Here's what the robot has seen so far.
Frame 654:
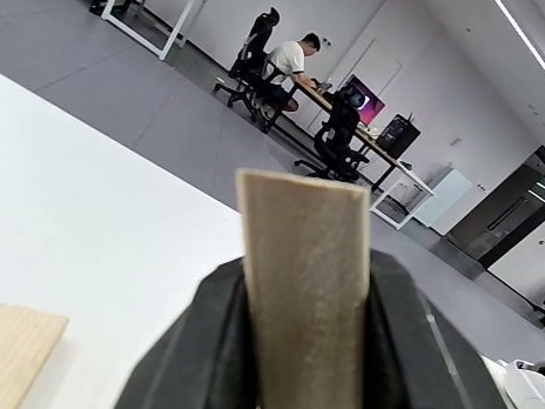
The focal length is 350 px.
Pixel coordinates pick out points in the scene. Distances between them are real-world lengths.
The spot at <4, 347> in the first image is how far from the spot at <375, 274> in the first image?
0.233m
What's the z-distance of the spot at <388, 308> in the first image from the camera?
0.062m
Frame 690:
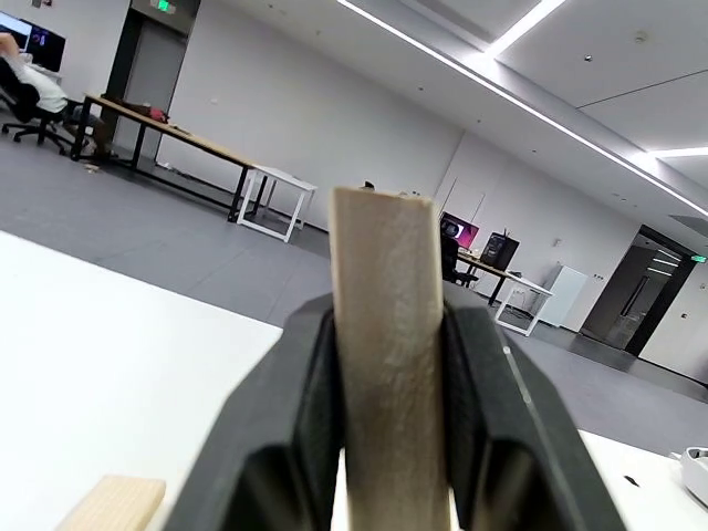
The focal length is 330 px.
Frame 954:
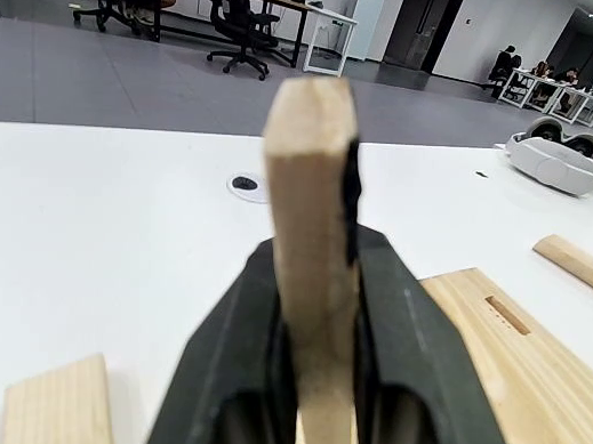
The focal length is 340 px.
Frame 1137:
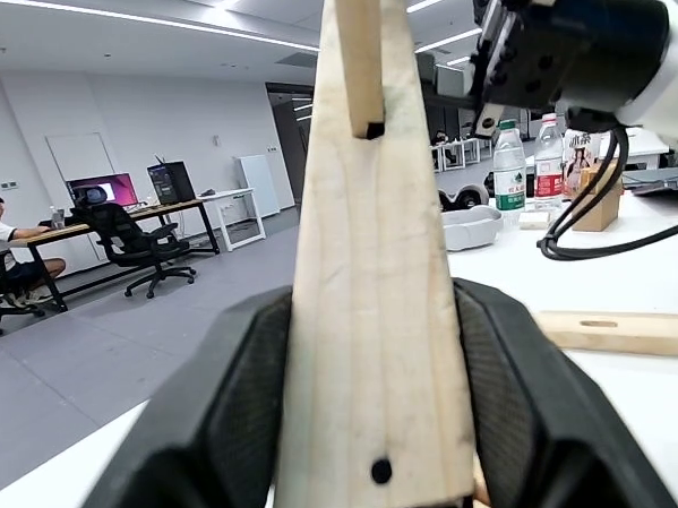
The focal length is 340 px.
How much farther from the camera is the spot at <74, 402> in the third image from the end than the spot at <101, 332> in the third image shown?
0.054m
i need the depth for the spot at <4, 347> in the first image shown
0.206m
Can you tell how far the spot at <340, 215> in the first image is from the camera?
0.063m
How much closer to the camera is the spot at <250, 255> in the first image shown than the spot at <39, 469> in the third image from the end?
0.159m
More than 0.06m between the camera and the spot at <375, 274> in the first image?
yep
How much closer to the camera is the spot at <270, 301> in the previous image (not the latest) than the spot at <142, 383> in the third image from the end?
0.268m
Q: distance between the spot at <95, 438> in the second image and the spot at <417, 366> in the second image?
0.315m
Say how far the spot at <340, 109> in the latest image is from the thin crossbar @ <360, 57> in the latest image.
0.020m
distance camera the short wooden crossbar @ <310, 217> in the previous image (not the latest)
0.055m
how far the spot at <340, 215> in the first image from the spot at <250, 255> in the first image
0.018m
